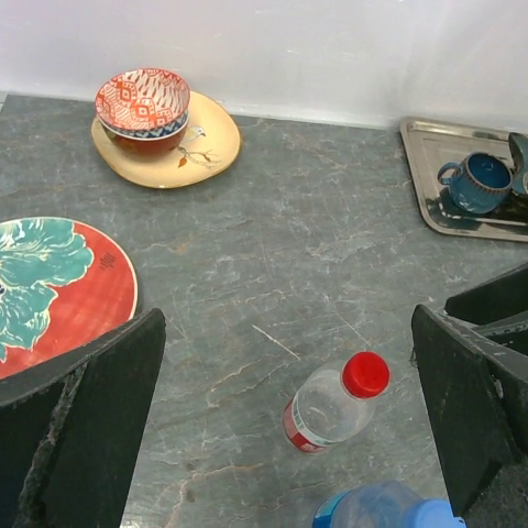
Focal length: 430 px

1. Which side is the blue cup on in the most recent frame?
Right
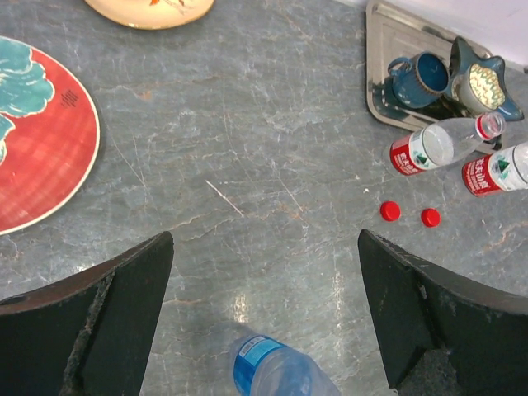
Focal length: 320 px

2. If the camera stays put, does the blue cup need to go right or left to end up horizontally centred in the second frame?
Left
